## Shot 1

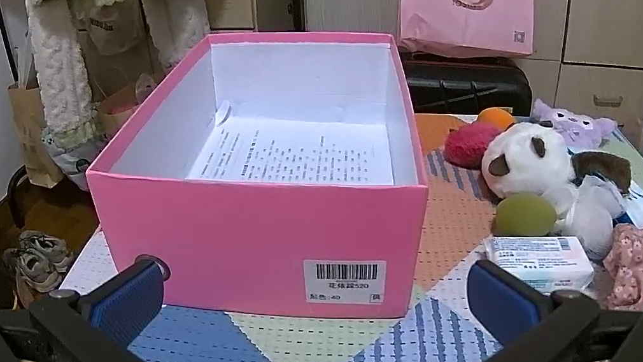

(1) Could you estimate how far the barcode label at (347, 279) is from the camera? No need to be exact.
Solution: It's roughly 28 centimeters from the lens.
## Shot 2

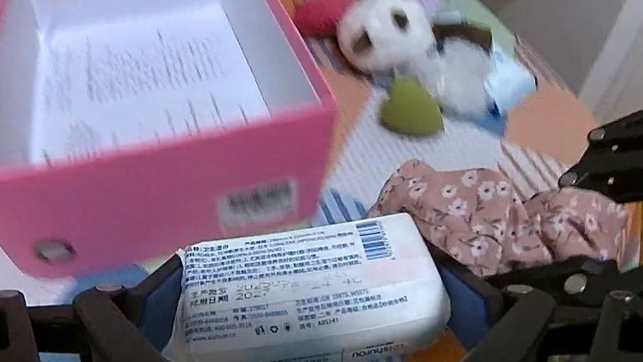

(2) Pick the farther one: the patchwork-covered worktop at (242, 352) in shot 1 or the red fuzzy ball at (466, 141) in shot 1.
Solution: It would be the red fuzzy ball.
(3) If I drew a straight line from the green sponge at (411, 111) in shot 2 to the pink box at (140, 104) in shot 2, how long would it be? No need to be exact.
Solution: That's roughly 22 centimeters.
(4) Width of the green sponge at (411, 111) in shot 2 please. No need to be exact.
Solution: Approximately 5 centimeters.
